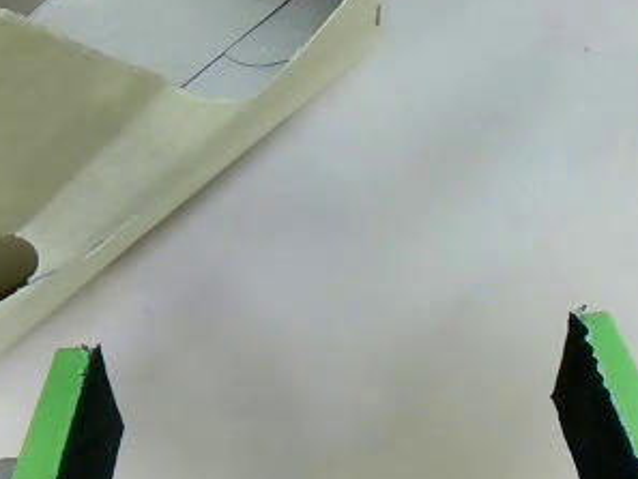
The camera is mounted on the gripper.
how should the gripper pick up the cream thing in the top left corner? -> move toward the top left and gently pinch its thin edge without squeezing too hard.
Are the camera and the spot near (145, 39) more than 50 cm apart? -> No
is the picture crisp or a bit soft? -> a bit soft and blurry
Please tell me the depth of the point at (74, 467) as seen from the camera. (Unit: centimetres) Round it. -> ~11 cm
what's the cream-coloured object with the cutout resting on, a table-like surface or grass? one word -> surface
